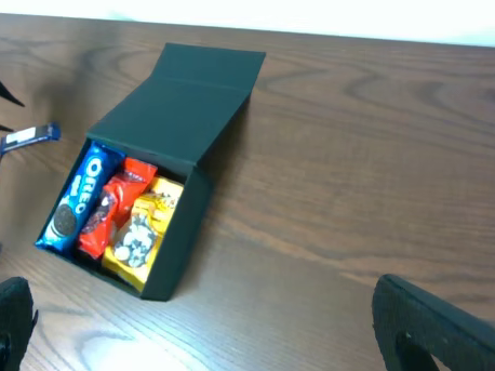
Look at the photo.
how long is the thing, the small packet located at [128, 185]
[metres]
About 0.150m.
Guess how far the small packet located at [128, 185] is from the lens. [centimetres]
It's about 51.6cm away.
